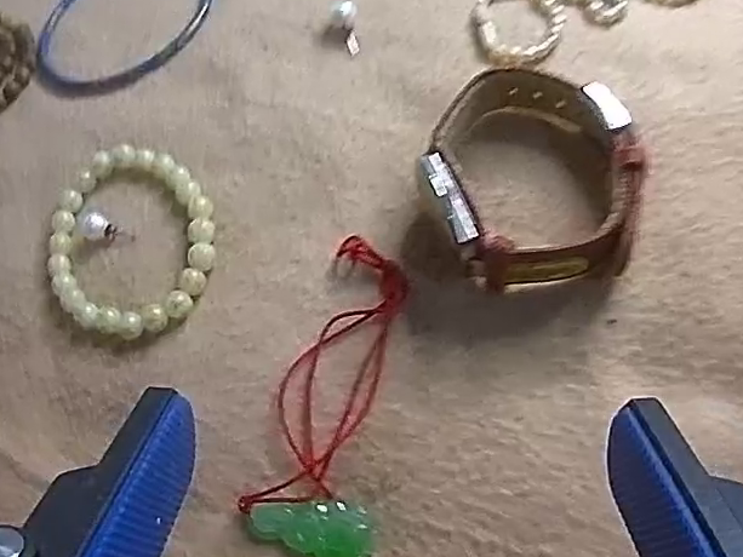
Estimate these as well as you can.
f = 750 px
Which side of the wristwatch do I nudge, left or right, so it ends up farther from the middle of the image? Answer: Left
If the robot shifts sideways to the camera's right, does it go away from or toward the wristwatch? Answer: Toward
